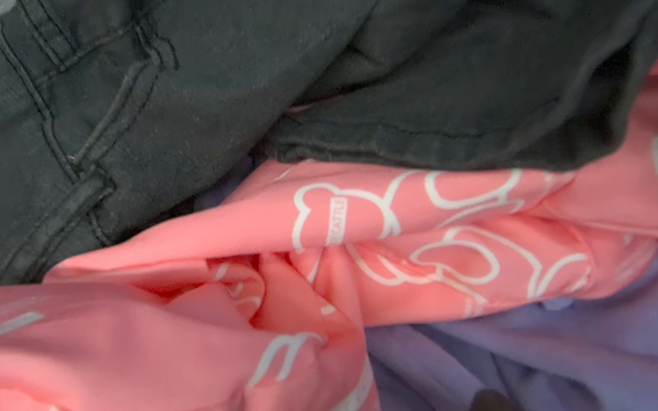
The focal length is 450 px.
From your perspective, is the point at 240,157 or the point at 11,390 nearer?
the point at 11,390

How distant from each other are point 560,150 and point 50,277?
14.6 cm

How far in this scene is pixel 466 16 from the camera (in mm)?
166

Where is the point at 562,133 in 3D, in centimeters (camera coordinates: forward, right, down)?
(12.9, 5.8, -1.8)

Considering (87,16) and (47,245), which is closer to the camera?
(47,245)

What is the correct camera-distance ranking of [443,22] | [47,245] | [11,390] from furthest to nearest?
1. [443,22]
2. [47,245]
3. [11,390]

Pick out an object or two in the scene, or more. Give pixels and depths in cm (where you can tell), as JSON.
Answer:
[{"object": "dark grey garment", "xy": [242, 8], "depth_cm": 16.6}, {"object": "pink cloth", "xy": [101, 393]}]

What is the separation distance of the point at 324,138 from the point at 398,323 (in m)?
0.06

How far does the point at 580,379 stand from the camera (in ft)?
0.45

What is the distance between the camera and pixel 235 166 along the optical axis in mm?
168

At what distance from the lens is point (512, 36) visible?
159 millimetres

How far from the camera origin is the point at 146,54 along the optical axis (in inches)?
7.15

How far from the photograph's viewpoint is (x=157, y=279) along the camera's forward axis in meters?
0.12

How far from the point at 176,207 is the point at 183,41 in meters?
0.06

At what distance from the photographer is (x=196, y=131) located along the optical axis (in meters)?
0.15

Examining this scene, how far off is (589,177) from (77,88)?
0.19 m

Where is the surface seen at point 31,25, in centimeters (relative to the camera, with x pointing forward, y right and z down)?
(17.4, -13.2, -7.5)

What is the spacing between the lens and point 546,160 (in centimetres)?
12.7
